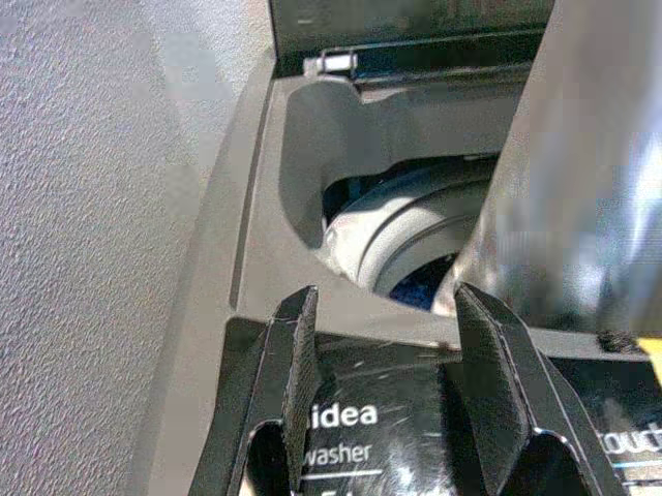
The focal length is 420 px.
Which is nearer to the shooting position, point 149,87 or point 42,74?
point 42,74

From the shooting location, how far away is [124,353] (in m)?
0.35

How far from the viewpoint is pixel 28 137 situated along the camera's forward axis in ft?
0.92

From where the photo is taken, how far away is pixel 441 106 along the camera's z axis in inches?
14.58

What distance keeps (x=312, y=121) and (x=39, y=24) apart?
20.9cm

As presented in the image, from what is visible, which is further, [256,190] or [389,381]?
[256,190]

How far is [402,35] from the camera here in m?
0.36

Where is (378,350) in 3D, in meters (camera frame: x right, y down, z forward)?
(0.012, 0.028, 0.115)

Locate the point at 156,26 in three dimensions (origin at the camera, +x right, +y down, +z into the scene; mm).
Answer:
(-213, -265, 502)

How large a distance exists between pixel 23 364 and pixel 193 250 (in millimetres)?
157

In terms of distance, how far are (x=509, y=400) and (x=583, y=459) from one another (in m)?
0.01

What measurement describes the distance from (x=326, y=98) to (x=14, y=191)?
22.4 centimetres

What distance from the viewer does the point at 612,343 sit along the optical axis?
0.11 meters

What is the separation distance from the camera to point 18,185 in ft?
0.87

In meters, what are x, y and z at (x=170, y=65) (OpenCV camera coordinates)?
(-0.206, -0.228, 0.527)

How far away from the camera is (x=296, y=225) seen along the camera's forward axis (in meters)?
0.22

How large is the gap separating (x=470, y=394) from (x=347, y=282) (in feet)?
0.26

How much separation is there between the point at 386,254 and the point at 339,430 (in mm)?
343

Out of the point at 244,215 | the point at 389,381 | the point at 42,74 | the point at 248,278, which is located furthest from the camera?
the point at 42,74

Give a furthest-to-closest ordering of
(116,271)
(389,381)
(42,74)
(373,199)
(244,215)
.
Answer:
(373,199), (116,271), (42,74), (244,215), (389,381)

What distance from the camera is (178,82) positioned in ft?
1.77

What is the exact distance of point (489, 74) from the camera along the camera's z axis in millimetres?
363
